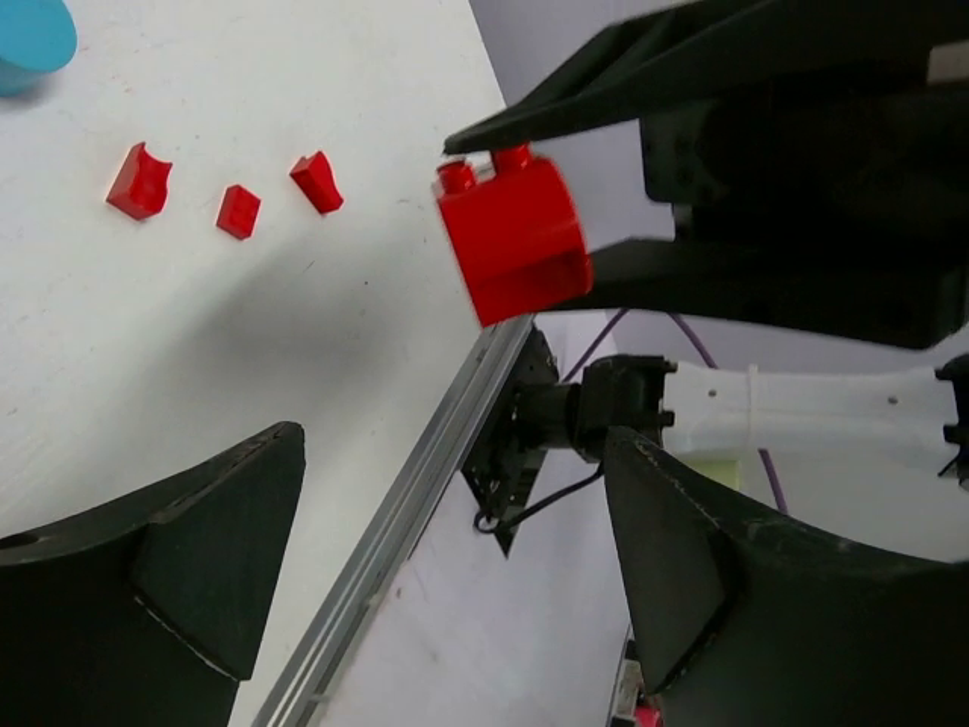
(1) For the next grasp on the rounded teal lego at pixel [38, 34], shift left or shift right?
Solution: For alignment with the rounded teal lego at pixel [38, 34], the direction of travel is left.
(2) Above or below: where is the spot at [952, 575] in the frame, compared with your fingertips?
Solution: The spot at [952, 575] appears below the fingertips in the frame.
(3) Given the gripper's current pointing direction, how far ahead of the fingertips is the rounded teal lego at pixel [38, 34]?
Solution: Measured along the approach axis, the fingertips are short of the rounded teal lego at pixel [38, 34] by 6 inches.
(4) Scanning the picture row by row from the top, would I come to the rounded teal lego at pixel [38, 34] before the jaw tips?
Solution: Yes.
